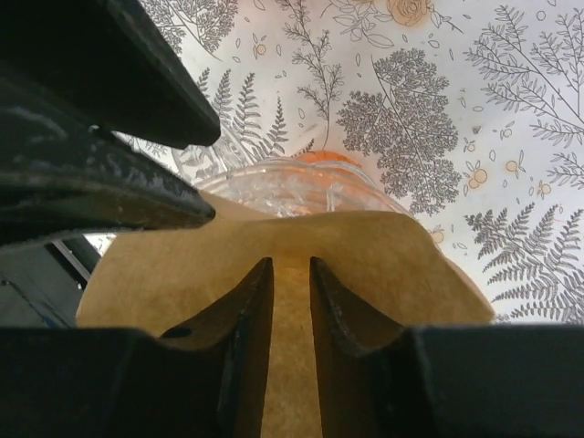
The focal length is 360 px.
Query: Is the spot at pixel <460, 100> out past 17 cm from the camera?
Result: Yes.
Query: depth from camera for the spot at pixel <469, 234>
Result: Around 30.1 cm.
Query: For the spot at pixel <2, 312> and the spot at pixel <158, 150>, which is farther from the camera?
Result: The spot at pixel <2, 312>.
